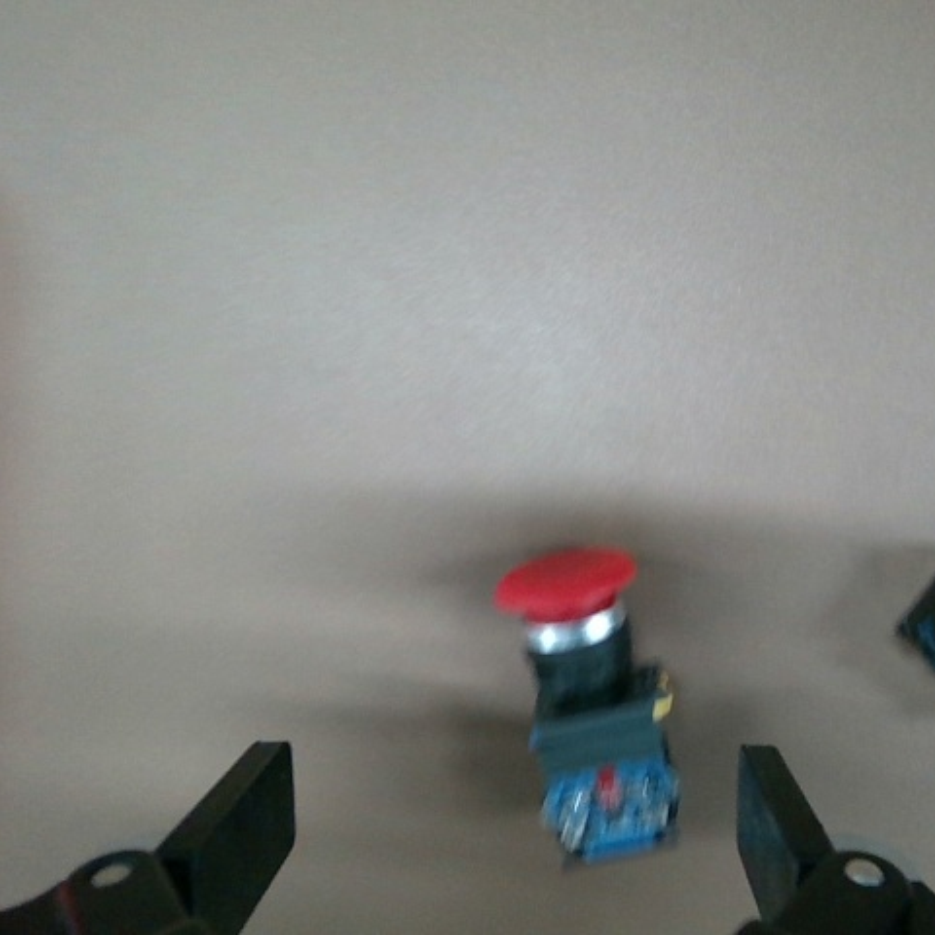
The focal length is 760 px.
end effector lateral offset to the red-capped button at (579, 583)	Right by 14 mm.
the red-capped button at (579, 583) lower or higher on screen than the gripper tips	Higher.
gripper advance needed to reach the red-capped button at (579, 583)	37 mm.
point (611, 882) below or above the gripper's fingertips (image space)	Below.
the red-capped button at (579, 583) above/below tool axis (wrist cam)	Up by 31 mm.
